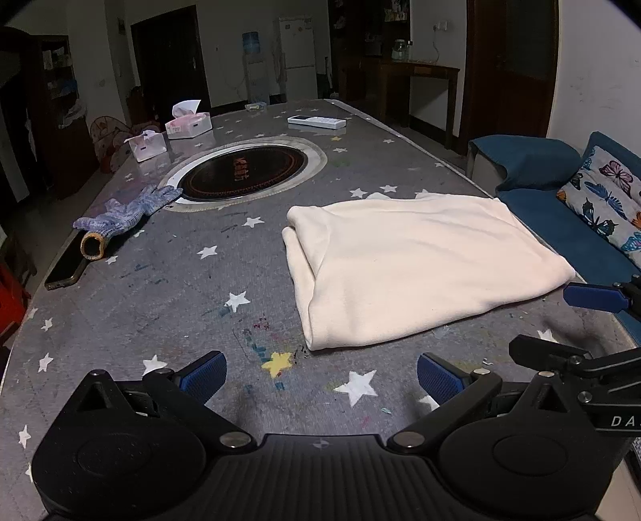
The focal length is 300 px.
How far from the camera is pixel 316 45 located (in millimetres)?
3524

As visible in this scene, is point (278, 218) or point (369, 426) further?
point (278, 218)

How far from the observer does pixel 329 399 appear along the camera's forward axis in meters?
0.188

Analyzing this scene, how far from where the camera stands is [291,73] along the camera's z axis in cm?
356.1

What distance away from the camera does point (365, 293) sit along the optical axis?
0.225 meters

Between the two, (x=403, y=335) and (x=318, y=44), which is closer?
(x=403, y=335)

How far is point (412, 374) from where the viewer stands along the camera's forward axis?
0.196m

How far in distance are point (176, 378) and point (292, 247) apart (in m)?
0.193

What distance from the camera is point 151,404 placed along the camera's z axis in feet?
0.271

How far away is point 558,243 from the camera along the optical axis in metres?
0.774

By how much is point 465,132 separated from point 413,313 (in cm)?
247.8

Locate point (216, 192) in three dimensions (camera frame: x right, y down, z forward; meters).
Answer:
(-0.164, -0.138, 0.427)

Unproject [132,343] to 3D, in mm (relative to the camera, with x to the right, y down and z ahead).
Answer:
(-170, 55, 225)

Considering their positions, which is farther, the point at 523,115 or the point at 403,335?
the point at 523,115

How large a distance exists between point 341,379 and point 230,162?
1.563 feet

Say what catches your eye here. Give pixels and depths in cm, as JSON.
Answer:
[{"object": "blue knit glove", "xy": [128, 211], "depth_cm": 38.1}, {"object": "grey star-patterned table", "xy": [168, 289], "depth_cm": 27.1}, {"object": "blue sofa", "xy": [561, 209], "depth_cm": 92.2}, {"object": "phone", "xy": [66, 266], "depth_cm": 30.7}, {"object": "round inset cooktop", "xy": [244, 172], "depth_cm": 47.9}, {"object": "cream garment", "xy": [424, 264], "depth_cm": 24.1}]

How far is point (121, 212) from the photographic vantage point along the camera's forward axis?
1.233 ft

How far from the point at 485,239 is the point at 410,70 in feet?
7.141
